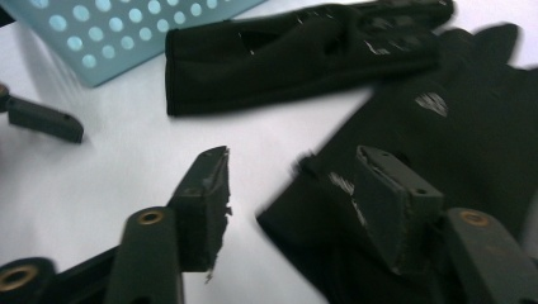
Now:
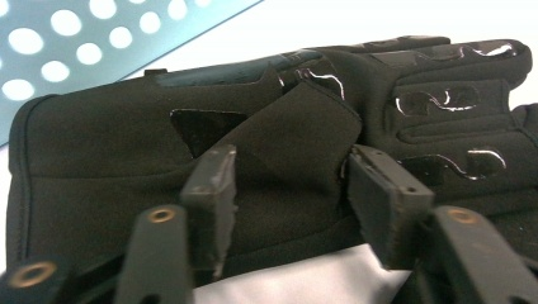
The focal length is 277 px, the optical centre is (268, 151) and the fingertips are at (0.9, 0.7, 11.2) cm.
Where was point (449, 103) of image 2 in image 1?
[396, 23]
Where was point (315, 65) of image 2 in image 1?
[319, 11]
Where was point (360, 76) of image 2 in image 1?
[346, 13]
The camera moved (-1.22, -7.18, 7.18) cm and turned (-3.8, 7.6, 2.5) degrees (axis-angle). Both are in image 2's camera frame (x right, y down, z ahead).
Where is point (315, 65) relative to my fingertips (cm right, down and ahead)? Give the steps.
Match in image 1: (319, 11)
Lens distortion: small
Corrected for the turn = (319, 11) rotated by (3.8, -7.6, -2.5) degrees = (276, -12)
Parallax in y = -12 - 65 = -77 px
Pixels from centre = -12 - 151 = -163 px
Depth = (focal length * move down - pixels from centre * move ahead) / parallax = (277 * (-7.18) - (-163) * 7.18) / (-77) = (-1988.86 - (-1170.34)) / (-77) = -818.52 / (-77) = 10.6 cm
Right of the camera = (x - centre x) * depth / focal length = (315 - 268) * 10.6 / 277 = 1.8 cm
Down from the camera = (y - centre y) * depth / focal length = (65 - 151) * 10.6 / 277 = -3.3 cm
From the fingertips = (right, down, depth) - fingertips = (1.8, -3.3, 10.6) - (0.9, 0.7, 11.2) = (0.9, -4.0, -0.6) cm
Between the fingers? no
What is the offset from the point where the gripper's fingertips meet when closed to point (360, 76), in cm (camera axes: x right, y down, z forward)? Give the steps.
Match in image 1: (346, 13)
Lens distortion: small
Corrected for the turn = (346, 13) rotated by (3.8, -7.6, -2.5) degrees = (303, -9)
Parallax in y = -9 - 76 = -85 px
Pixels from centre = -9 - 151 = -160 px
Depth = (focal length * move down - pixels from centre * move ahead) / parallax = (277 * (-7.18) - (-160) * 7.18) / (-85) = (-1988.86 - (-1148.8)) / (-85) = -840.06 / (-85) = 9.9 cm
Right of the camera = (x - centre x) * depth / focal length = (360 - 268) * 9.9 / 277 = 3.3 cm
Down from the camera = (y - centre y) * depth / focal length = (76 - 151) * 9.9 / 277 = -2.7 cm
From the fingertips = (right, down, depth) - fingertips = (3.3, -2.7, 9.9) - (0.9, 0.7, 11.2) = (2.4, -3.4, -1.3) cm
Between the fingers? no
